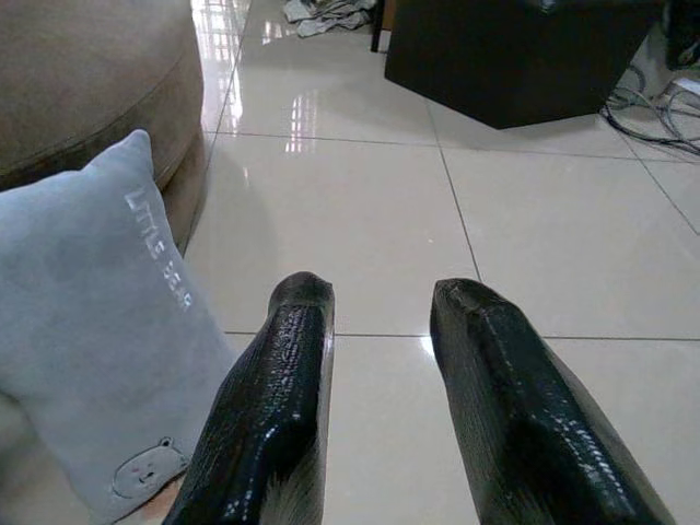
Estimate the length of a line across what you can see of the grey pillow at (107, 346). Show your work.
Actual span: about 34.9 cm
Edge pixels: (41, 181), (163, 483)
Span in the image = sqrt((163 - 41)^2 + (483 - 181)^2) = 326 px
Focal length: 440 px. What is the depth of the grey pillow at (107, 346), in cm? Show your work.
Distance from the camera = focal length * actual span / span in the image = 440 * 34.9 / 326 = 47.1 cm
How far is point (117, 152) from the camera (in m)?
0.45
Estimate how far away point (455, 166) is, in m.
1.03
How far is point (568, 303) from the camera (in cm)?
81.2
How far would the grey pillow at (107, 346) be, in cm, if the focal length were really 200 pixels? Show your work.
Distance from the camera = focal length * actual span / span in the image = 200 * 34.9 / 326 = 21.4 cm
